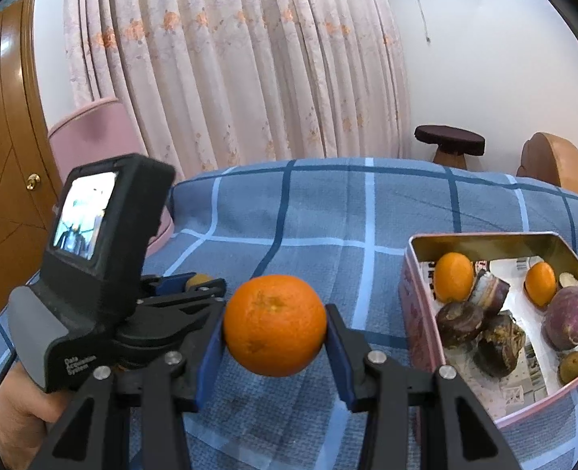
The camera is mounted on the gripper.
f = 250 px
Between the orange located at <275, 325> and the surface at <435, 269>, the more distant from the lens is the surface at <435, 269>.
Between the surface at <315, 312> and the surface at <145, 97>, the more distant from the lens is the surface at <145, 97>.
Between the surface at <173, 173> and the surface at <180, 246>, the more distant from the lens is the surface at <180, 246>.
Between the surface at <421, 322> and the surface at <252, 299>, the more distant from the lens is the surface at <421, 322>.
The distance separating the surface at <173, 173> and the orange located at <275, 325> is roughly 86 millimeters.
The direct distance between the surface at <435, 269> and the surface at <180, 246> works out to 289 millimeters.
